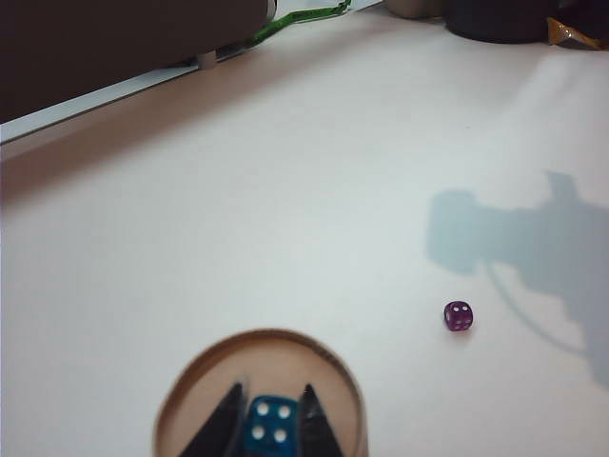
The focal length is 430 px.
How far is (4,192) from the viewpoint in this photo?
34.0 cm

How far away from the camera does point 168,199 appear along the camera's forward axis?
331 millimetres

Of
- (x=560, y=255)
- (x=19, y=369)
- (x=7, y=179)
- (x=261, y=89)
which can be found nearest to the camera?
(x=19, y=369)

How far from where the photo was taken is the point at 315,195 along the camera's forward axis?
0.332 metres

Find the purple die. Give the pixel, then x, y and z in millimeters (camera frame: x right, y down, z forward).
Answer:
(459, 317), at (79, 47, 232)

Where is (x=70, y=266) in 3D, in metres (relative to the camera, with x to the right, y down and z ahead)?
(-0.155, 0.023, 0.278)

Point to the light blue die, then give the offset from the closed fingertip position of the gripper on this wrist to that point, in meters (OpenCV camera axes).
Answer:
(268,423), offset (0.000, 0.005, 0.001)

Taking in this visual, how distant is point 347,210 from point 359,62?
30.0 cm

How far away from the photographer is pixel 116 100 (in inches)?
18.23

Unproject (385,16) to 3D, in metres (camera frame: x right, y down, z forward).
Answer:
(0.116, -0.337, 0.687)

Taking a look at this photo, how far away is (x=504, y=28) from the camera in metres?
0.580

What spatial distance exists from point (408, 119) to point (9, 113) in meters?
0.365

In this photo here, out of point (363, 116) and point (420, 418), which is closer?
point (420, 418)

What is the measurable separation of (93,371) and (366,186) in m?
0.223

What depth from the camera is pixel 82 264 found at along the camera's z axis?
0.280 metres

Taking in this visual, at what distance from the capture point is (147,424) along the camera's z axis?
201mm

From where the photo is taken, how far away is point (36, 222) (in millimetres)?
312

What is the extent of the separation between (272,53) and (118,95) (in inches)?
8.03

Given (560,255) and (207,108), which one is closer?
(560,255)
